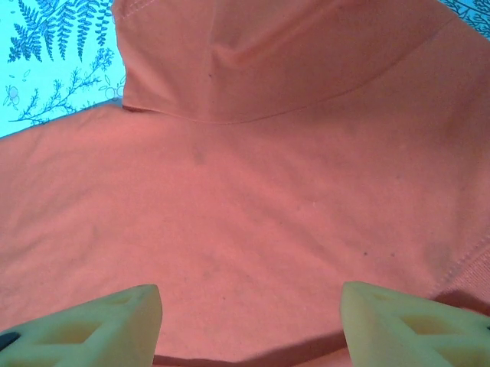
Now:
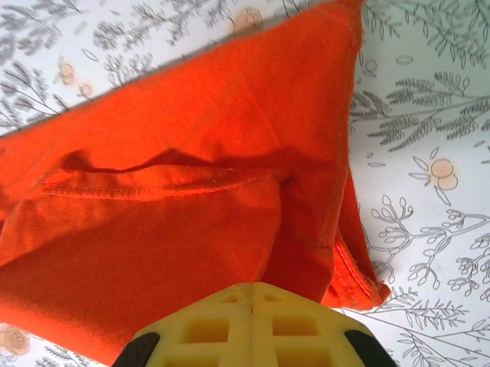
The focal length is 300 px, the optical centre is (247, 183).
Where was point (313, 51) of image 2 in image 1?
out of view
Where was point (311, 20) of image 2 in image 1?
out of view
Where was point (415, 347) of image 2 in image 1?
out of view
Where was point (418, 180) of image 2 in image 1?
out of view
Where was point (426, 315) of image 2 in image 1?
out of view
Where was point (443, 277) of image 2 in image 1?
out of view
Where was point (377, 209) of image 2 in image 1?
out of view
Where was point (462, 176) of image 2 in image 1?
out of view
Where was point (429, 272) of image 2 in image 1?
out of view
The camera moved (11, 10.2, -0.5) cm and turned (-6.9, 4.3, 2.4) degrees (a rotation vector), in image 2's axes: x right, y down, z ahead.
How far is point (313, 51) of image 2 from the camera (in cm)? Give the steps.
Match in image 1: out of view, so can't triangulate
Depth ≈ 15.1 cm
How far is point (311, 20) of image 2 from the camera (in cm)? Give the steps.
Match in image 1: out of view, so can't triangulate
Depth ≈ 15.0 cm
